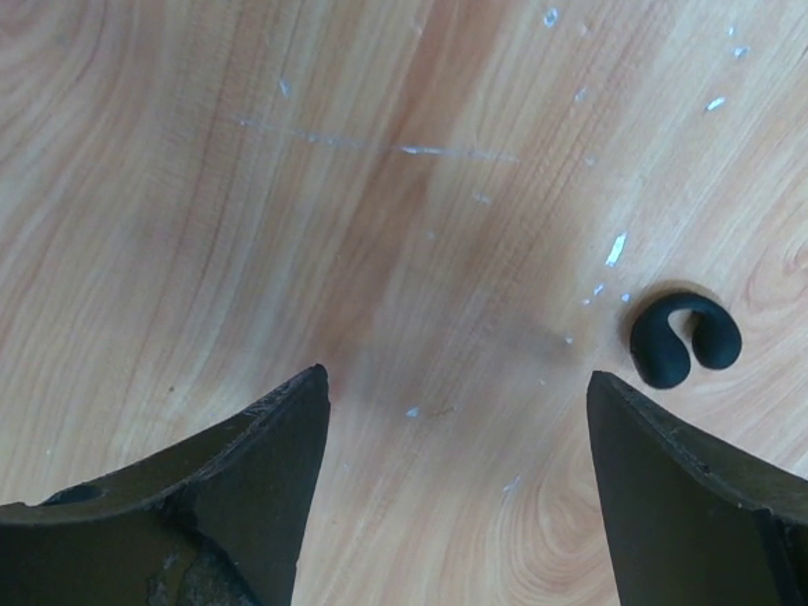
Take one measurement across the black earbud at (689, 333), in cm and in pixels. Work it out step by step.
Real size ≈ 2.5 cm
Edge pixels: (633, 354), (730, 319)
Size in pixels = √((730 - 633)² + (354 - 319)²) = 103 px
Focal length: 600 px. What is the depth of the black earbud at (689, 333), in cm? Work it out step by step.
Depth = focal length × real size / size in pixels = 600 × 2.5 / 103 = 14.6 cm
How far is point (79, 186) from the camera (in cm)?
13.4
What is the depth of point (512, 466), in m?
0.177
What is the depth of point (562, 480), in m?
0.180
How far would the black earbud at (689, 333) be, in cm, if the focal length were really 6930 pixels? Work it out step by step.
Depth = focal length × real size / size in pixels = 6930 × 2.5 / 103 = 168.2 cm
